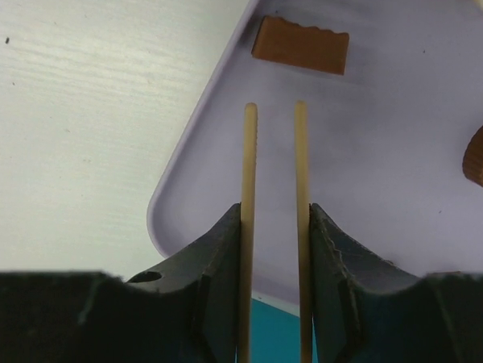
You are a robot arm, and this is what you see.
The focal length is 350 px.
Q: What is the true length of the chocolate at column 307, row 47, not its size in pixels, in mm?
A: 35
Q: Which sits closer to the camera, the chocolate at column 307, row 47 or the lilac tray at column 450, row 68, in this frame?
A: chocolate
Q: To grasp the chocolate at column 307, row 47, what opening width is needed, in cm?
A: 1.4
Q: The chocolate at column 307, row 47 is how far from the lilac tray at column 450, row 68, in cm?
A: 7.3
